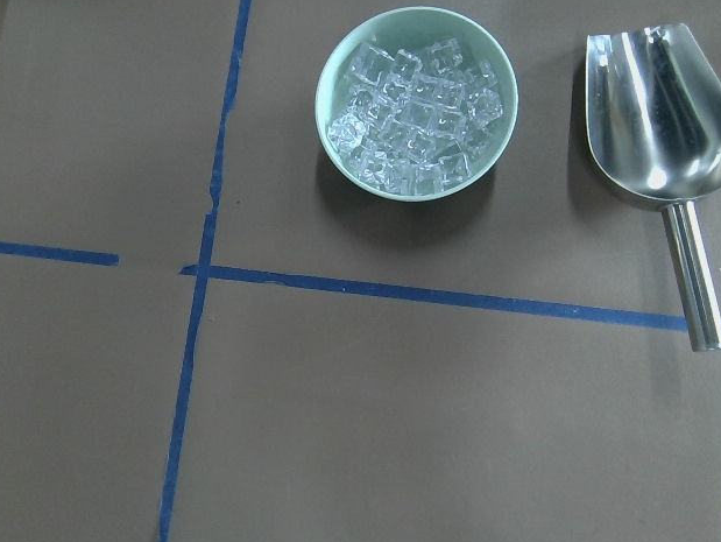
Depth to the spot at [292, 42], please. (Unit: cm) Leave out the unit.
43.8
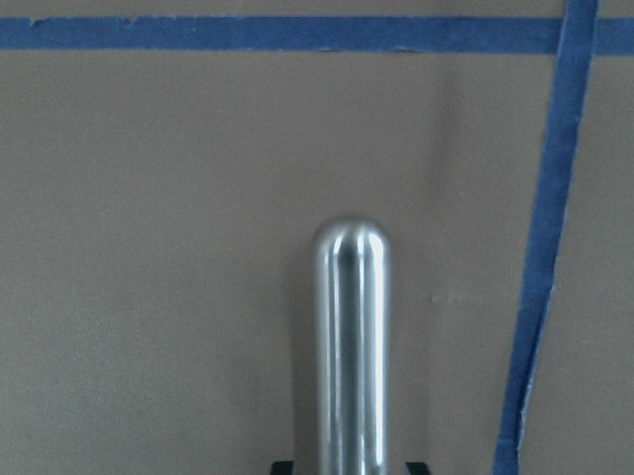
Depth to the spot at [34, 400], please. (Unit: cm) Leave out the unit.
19.0
